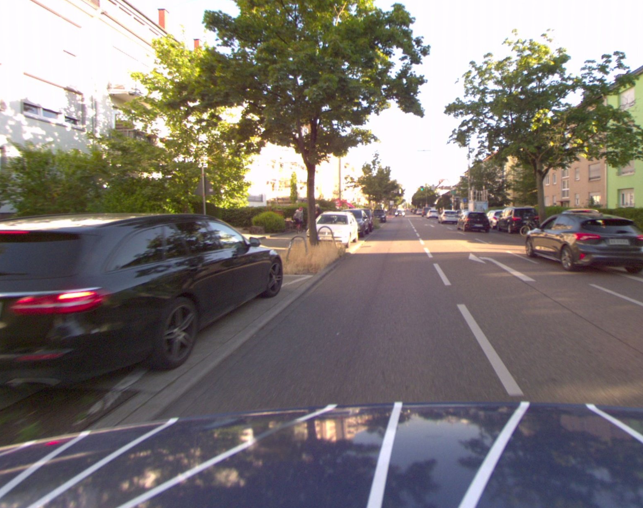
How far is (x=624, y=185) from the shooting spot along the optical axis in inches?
1022

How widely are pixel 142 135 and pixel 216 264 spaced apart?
720 inches

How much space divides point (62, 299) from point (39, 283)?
0.21 m

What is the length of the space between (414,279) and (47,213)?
10462 millimetres

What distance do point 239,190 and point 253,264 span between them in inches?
527

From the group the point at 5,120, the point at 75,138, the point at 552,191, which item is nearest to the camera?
the point at 5,120

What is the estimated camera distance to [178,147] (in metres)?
16.9

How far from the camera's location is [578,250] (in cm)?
762

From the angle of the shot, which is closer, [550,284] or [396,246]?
[550,284]

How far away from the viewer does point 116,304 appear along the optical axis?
3.40 m

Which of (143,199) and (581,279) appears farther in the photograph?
(143,199)

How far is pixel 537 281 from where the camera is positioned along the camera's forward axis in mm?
7305

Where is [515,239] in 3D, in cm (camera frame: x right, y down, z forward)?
(1010, -65, 1782)

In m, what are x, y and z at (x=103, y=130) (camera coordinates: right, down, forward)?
(-9.98, -5.96, 19.78)

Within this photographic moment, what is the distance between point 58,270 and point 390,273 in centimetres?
740

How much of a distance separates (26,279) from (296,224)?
66.1 ft

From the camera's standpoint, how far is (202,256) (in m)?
4.83

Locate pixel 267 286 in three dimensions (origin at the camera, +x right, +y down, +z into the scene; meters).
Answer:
(-0.83, 0.53, 6.78)

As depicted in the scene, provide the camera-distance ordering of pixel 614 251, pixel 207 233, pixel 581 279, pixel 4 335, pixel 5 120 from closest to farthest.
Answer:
pixel 4 335 → pixel 207 233 → pixel 614 251 → pixel 581 279 → pixel 5 120

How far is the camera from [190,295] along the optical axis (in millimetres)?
4275

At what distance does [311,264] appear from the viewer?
34.3 feet

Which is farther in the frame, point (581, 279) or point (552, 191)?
point (552, 191)

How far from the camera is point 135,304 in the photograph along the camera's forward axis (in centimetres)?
352
